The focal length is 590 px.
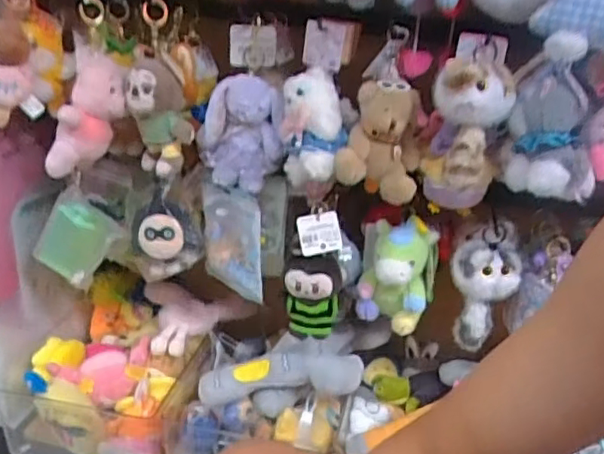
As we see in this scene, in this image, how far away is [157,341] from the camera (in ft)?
3.086

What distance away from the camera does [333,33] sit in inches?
27.72

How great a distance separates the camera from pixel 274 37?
0.770 m

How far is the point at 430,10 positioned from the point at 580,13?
19.0cm

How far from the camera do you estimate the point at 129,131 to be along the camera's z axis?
82.2cm

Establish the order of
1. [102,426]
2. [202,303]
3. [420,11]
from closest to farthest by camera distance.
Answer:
[420,11]
[102,426]
[202,303]

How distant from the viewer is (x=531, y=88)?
25.35 inches

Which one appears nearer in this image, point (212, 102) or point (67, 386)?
point (212, 102)

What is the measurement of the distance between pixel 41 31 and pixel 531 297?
0.704 meters

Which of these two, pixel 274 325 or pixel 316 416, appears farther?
pixel 274 325

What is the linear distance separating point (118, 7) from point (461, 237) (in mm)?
559

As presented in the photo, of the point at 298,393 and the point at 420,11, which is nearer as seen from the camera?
the point at 420,11

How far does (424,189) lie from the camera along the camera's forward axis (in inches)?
30.09

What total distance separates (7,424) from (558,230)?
86.8 centimetres

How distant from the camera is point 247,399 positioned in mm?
924

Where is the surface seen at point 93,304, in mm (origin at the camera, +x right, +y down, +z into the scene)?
(-374, 140, 1072)

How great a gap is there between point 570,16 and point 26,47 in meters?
0.625

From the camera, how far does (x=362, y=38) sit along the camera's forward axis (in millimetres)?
787

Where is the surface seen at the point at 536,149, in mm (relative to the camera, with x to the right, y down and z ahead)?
(255, -84, 636)

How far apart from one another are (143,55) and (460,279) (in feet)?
1.642

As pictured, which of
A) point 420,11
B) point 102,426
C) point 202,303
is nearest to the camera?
point 420,11

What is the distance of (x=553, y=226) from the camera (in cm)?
78.4

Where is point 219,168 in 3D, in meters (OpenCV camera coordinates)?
(-0.107, -0.076, 0.774)
